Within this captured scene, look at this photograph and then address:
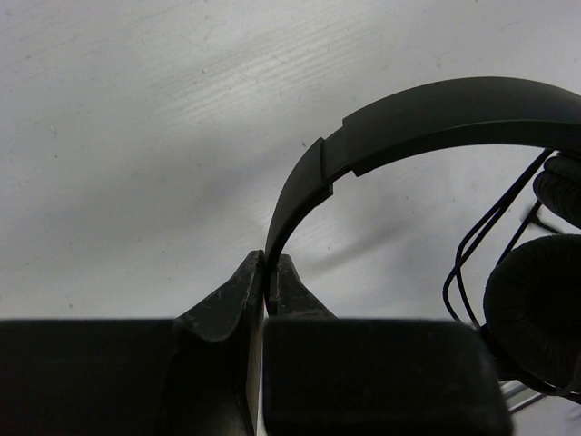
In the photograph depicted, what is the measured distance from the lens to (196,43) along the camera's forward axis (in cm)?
21.8

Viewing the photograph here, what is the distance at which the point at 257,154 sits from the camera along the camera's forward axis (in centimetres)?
24.2

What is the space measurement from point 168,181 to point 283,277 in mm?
152

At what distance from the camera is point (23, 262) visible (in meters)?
0.233

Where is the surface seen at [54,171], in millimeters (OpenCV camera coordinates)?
(-145, -32, 222)

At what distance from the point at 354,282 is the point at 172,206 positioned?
0.487 ft

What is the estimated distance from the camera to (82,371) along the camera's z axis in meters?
0.032

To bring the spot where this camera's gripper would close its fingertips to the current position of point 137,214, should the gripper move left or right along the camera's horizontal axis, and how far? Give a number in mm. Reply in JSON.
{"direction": "left", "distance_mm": 93}

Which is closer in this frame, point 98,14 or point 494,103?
point 494,103

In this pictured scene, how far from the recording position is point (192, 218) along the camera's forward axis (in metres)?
0.245

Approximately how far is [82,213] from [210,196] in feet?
0.274

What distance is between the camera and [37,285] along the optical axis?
0.238m

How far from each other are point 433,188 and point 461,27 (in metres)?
0.112

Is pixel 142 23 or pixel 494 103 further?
pixel 142 23

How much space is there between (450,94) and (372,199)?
0.579 ft

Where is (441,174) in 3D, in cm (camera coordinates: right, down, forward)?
(12.0, -3.5, 26.9)

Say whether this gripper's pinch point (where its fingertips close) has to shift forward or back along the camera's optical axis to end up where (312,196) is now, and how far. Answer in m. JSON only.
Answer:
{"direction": "back", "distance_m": 0.053}

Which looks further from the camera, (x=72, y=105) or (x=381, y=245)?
(x=381, y=245)

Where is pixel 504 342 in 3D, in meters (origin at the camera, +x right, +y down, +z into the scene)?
(0.103, 0.056, 0.164)

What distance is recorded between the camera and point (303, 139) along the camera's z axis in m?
0.244

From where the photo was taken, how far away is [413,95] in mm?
96

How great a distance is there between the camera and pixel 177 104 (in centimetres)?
22.5

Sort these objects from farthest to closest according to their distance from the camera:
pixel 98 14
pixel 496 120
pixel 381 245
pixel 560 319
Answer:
1. pixel 381 245
2. pixel 98 14
3. pixel 560 319
4. pixel 496 120

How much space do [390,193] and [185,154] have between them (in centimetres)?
15.0

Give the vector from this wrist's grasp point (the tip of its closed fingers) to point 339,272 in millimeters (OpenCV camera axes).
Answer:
(49, 23, 126)

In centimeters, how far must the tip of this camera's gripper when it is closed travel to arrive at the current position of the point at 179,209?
11.6

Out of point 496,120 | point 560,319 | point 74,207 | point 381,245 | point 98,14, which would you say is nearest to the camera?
point 496,120
